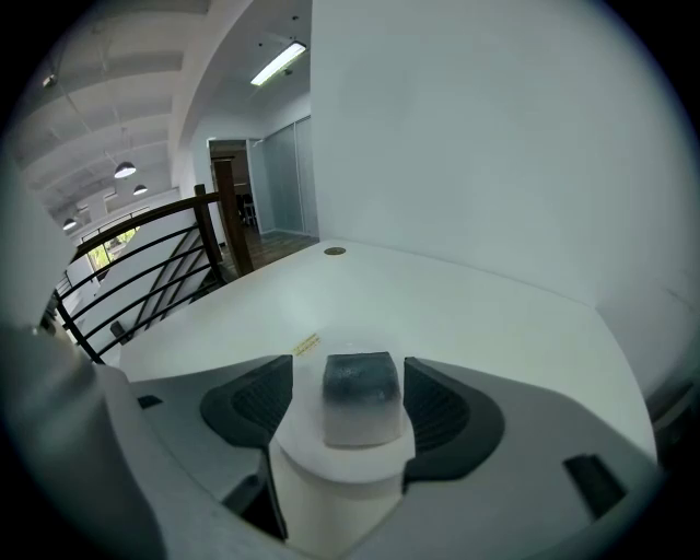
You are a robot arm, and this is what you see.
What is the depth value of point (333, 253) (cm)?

46.7 centimetres

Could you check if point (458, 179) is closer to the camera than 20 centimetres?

No

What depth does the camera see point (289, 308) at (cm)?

26.4 centimetres

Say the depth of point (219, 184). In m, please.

1.116 metres

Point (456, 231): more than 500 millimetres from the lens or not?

No

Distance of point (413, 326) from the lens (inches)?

8.9 inches

